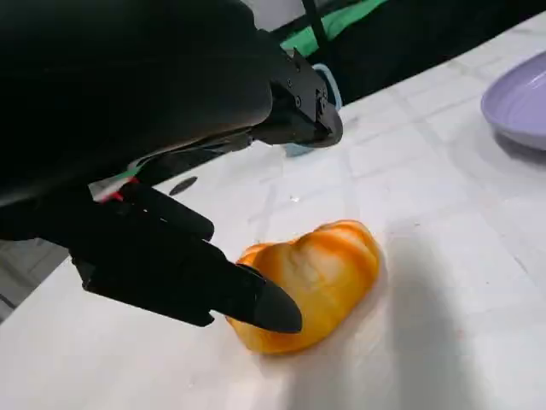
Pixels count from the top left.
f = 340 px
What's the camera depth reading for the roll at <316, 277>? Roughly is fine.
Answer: Approx. 18 cm
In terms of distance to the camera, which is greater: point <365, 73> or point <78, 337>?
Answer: Point <365, 73>
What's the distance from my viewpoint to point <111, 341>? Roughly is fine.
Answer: Approx. 29 cm
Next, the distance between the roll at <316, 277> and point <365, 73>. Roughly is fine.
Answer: Approx. 60 cm
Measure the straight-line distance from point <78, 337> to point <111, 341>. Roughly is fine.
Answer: Approx. 5 cm
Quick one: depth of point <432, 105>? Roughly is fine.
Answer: Approx. 40 cm
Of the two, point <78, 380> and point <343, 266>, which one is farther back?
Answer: Point <78, 380>
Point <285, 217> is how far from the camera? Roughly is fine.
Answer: Approx. 33 cm
